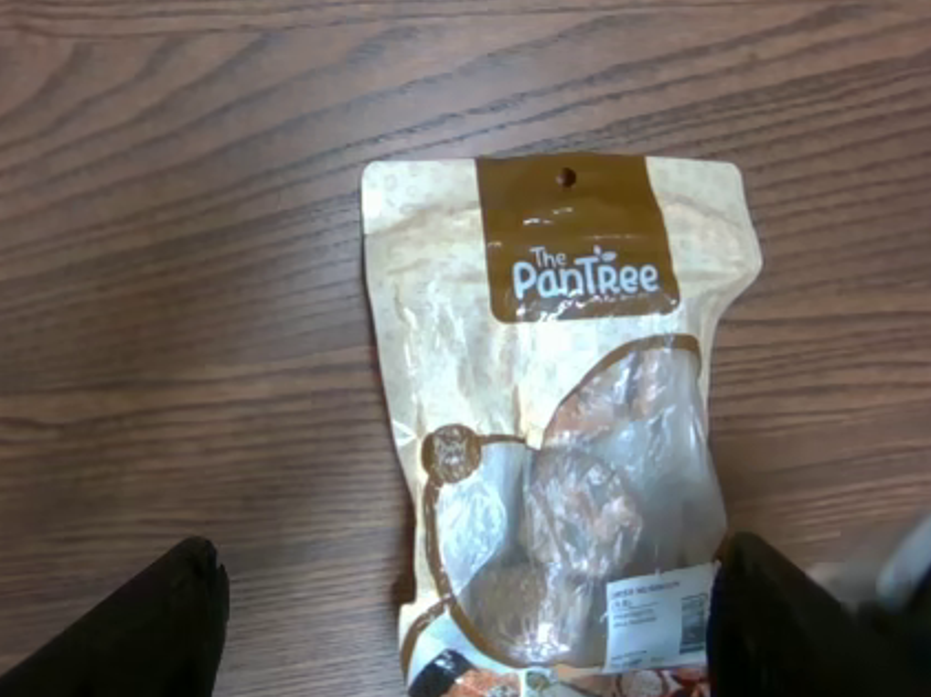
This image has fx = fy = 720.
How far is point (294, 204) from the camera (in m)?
0.266
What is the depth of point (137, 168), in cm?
25.6
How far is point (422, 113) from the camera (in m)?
0.270
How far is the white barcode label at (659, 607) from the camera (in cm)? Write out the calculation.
True span ≈ 3.7 cm
Endpoints: (659, 574), (659, 667)
Span in pixels = 667 − 574 = 93 px
Distance from the camera = focal length × true span ÷ span in pixels = 720 × 3.7 ÷ 93 = 28.6 cm
